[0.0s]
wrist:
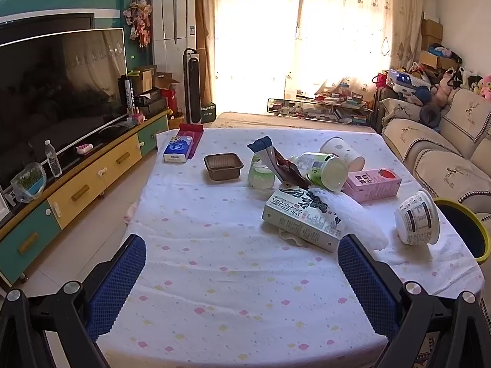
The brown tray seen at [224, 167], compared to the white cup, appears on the left side in the image.
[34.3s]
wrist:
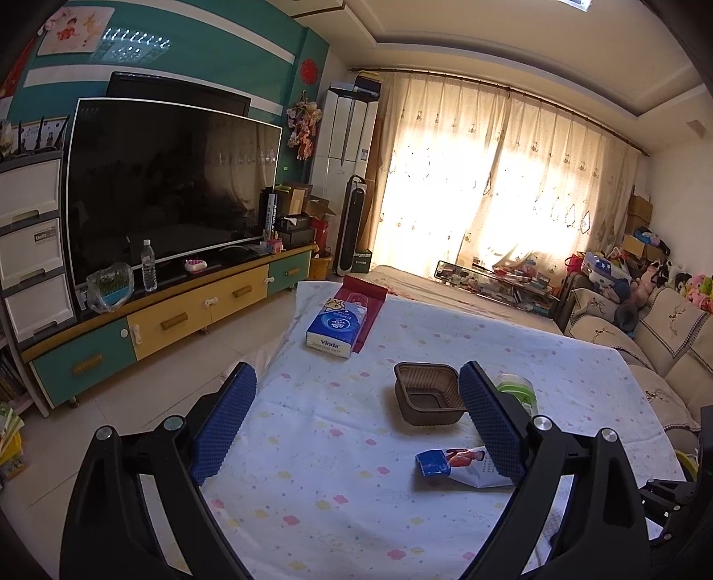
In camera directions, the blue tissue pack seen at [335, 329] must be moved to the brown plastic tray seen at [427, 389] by 97 mm to the right, 60 mm down and 39 mm back.
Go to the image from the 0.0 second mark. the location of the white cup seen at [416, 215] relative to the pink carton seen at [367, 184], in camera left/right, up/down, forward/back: 25 mm to the right, 41 mm down and 115 mm back
